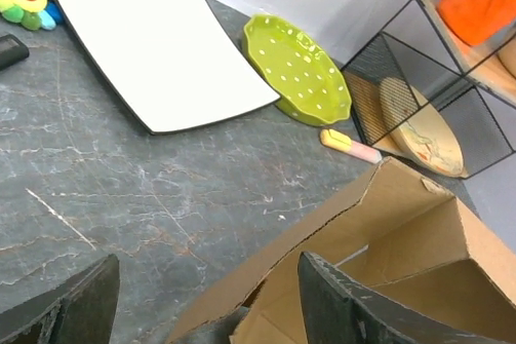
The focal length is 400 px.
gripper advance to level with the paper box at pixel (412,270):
36 millimetres
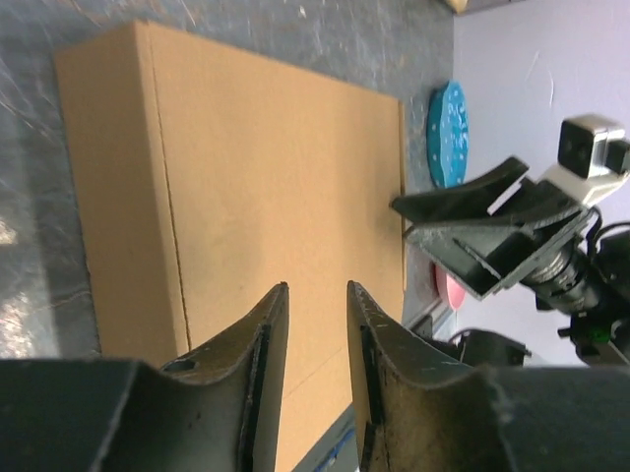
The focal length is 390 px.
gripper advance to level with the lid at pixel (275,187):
69 millimetres
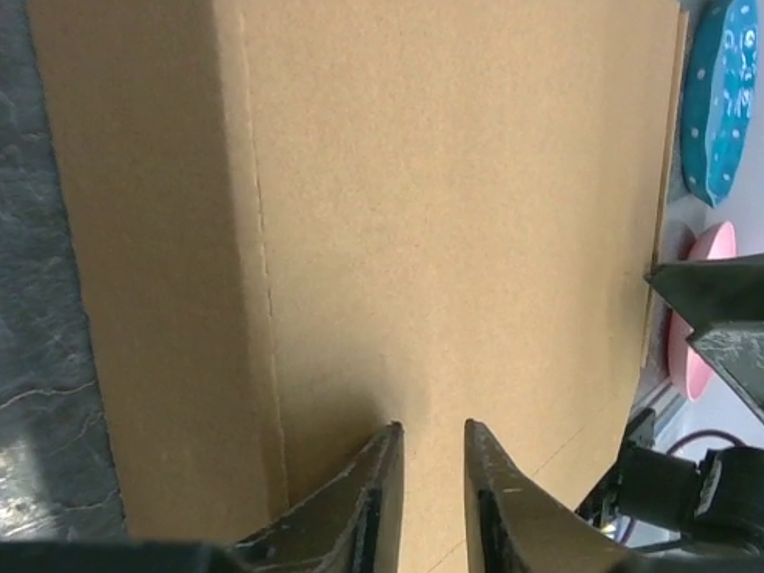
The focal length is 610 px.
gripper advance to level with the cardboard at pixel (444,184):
46 millimetres
